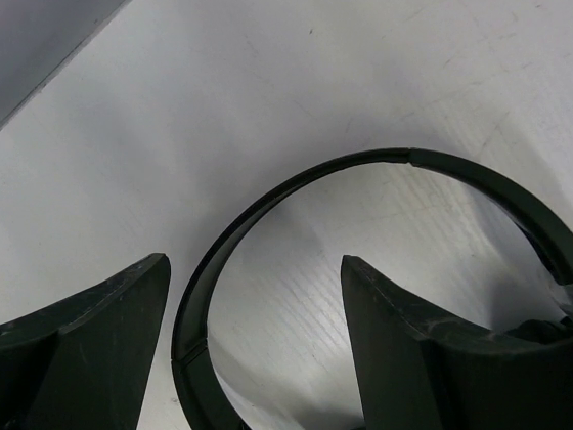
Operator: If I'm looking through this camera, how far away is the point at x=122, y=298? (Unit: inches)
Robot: approximately 4.1 inches
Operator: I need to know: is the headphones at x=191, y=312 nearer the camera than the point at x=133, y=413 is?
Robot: no
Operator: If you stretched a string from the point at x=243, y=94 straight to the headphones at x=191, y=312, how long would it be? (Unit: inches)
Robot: approximately 3.7 inches
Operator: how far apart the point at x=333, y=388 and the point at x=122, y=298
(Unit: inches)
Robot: approximately 5.0 inches
